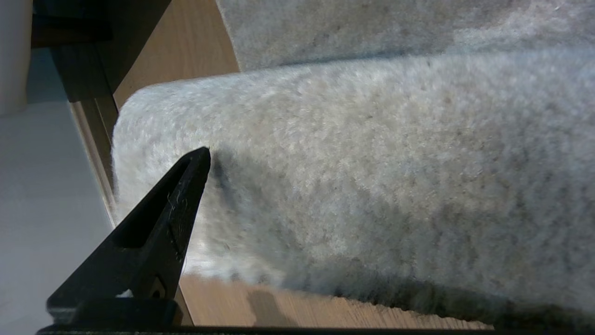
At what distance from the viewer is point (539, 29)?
159mm

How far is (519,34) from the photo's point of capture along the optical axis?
6.54 inches

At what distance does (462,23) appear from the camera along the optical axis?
0.603 ft

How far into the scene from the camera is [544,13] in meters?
0.156

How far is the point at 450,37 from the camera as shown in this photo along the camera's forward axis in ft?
0.622

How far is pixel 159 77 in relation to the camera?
482 mm

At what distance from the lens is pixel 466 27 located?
0.183 m

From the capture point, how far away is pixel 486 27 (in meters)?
0.176
